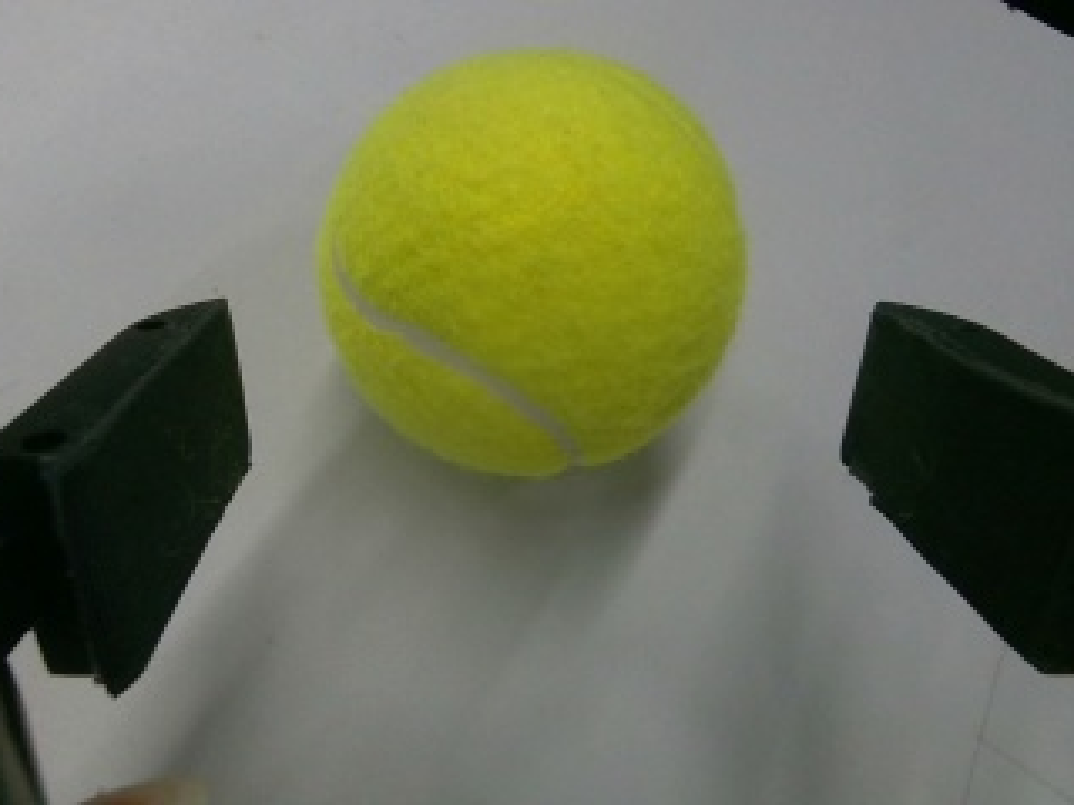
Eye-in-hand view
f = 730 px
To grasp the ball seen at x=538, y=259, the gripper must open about sixty-one millimetres.
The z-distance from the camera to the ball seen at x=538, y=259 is ninety millimetres.
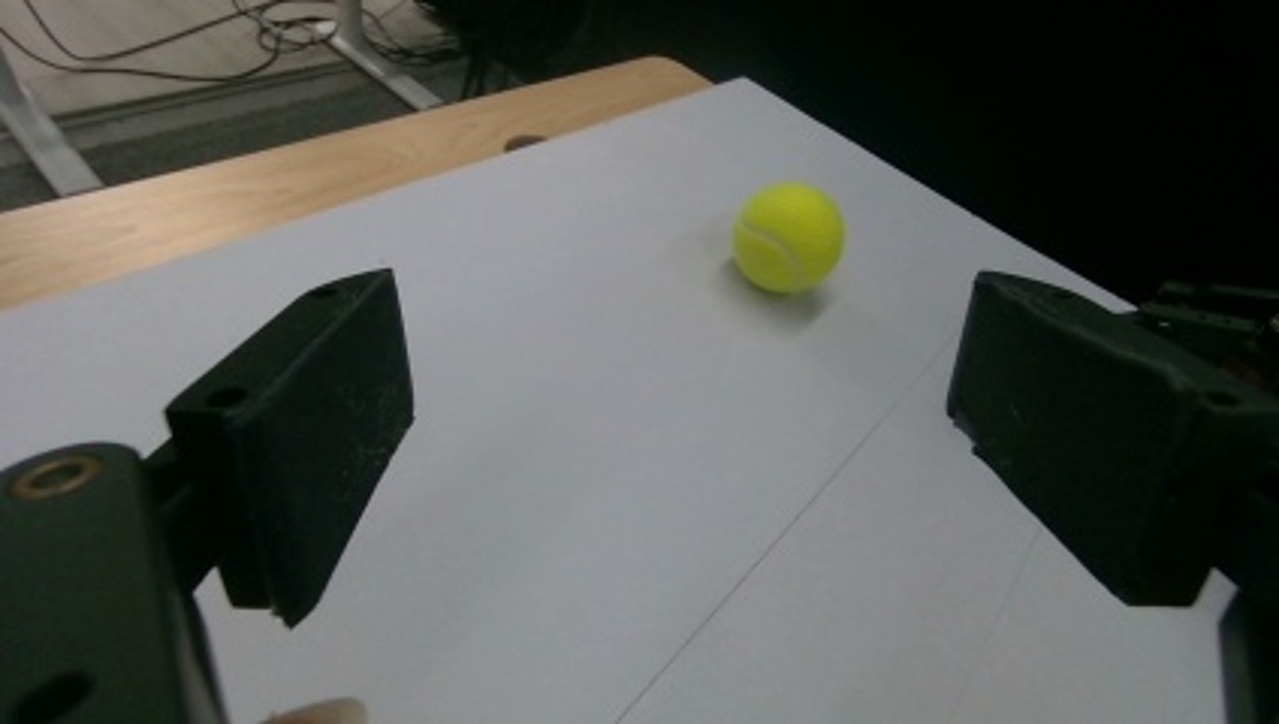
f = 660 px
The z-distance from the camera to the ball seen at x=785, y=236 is three hundred seventy-two millimetres.
